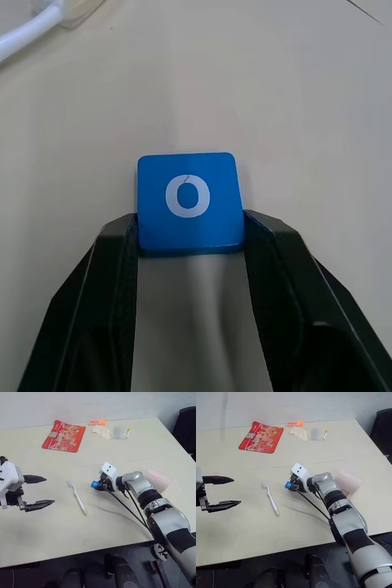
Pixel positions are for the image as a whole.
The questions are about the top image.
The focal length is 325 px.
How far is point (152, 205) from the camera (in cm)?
9.7
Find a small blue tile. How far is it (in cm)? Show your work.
Location: (188, 200)
Edge pixels: (136, 206), (241, 201)
Size in the image = √((241 - 136)² + (206 - 201)²) = 105 px
Actual size ≈ 3.1 cm
Distance from the camera = focal length · actual size / size in the image = 325 · 3.1 / 105 = 9.6 cm
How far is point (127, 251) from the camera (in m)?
0.077
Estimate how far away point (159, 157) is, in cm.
10.3
